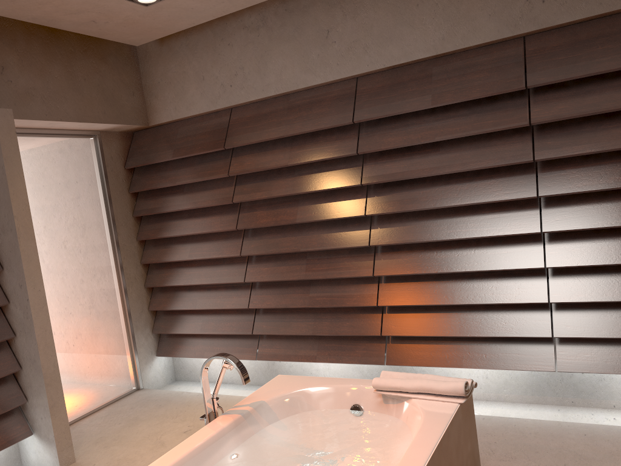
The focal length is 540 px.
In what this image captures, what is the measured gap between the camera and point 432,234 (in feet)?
10.3

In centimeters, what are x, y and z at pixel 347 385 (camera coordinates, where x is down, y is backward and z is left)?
(65, -229, -16)

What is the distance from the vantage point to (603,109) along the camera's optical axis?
2.63 m

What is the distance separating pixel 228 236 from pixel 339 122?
1.21 meters

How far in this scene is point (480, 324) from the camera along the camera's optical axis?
10.1ft

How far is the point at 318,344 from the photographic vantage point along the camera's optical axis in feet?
12.0

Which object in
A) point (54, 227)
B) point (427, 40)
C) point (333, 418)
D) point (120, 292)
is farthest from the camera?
point (120, 292)

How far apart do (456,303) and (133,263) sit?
2.49 meters

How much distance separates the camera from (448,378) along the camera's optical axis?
6.79 ft

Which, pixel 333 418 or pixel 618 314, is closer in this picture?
pixel 333 418

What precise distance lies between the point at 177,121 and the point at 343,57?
57.6 inches

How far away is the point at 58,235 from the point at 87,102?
926 millimetres

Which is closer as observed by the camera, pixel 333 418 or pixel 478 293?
pixel 333 418

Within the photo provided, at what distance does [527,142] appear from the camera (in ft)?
9.36

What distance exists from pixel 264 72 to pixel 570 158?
6.42ft

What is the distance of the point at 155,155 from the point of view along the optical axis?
407 centimetres

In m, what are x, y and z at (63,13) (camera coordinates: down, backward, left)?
(-1.22, -2.99, 1.37)

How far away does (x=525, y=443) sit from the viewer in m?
2.58

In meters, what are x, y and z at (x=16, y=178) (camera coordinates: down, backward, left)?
(-0.30, -2.90, 1.59)

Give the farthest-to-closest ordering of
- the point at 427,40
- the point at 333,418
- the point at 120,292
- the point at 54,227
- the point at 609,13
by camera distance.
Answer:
1. the point at 120,292
2. the point at 54,227
3. the point at 427,40
4. the point at 609,13
5. the point at 333,418

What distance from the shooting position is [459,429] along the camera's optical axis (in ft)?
6.29

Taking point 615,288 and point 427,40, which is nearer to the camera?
point 615,288

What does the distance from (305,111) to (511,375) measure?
6.74 feet
